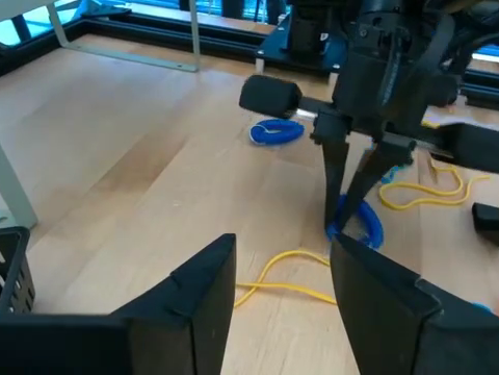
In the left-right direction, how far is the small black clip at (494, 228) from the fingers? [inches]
right by 7 in
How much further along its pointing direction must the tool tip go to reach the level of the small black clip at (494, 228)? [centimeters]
approximately 14 cm
